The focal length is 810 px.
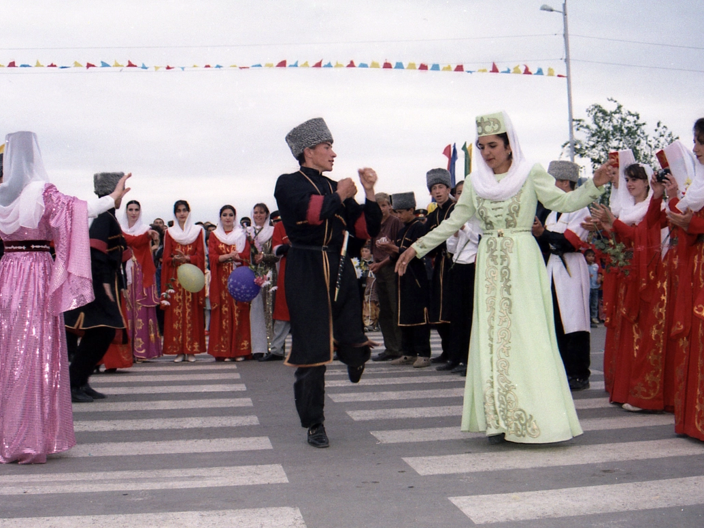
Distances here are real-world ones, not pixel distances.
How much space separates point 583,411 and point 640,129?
24355 mm

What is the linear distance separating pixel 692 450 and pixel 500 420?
1237mm

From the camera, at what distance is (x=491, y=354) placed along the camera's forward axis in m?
5.46

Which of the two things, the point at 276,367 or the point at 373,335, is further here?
the point at 373,335

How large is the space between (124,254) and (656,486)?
658cm

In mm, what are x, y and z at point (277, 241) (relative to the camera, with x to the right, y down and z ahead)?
(-1001, -308, 10984)

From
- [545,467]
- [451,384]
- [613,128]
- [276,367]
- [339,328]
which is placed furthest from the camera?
[613,128]

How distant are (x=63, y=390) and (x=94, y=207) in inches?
48.3

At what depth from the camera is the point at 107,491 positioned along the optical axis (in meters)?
4.39

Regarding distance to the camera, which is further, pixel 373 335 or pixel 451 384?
pixel 373 335

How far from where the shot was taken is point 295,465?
4.98 m

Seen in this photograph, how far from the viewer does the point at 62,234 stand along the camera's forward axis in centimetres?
534

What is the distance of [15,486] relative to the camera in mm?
4519

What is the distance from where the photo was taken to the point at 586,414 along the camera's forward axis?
6.64 m

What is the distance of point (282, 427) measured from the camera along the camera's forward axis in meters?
6.28

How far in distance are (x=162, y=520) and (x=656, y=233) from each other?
4.66m

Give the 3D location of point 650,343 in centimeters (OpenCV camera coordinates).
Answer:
(241, 64, 663)

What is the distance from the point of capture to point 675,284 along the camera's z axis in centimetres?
633

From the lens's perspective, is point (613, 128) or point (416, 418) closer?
point (416, 418)

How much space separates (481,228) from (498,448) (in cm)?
151

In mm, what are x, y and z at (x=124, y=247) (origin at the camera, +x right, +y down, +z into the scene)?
(-2274, -166, 8095)

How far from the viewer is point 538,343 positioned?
17.4ft

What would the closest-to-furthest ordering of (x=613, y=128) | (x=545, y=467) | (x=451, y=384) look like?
(x=545, y=467), (x=451, y=384), (x=613, y=128)
